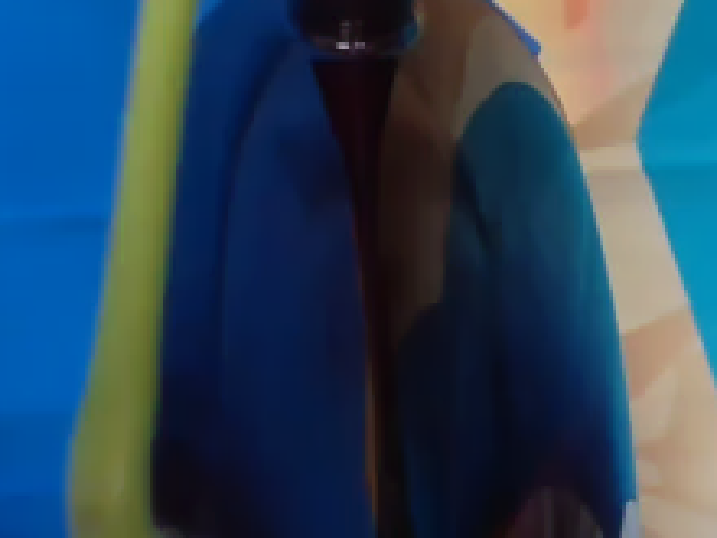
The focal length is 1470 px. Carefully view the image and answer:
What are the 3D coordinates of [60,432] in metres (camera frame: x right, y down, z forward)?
(-0.138, 0.075, 0.690)

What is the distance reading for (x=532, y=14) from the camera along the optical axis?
0.436 metres

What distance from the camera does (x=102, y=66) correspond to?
0.465 m

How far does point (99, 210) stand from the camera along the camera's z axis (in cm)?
53.1

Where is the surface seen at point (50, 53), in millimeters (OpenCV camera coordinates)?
(-96, -67, 460)

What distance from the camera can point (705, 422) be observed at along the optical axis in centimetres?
67.5

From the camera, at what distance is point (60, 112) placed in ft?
1.592

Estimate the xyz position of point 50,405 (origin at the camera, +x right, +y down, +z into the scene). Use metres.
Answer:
(-0.137, 0.061, 0.666)

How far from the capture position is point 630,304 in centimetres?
58.2

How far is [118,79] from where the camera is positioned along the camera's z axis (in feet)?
1.540

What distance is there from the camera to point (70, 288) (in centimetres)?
57.9

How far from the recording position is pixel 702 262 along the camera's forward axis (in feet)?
1.824
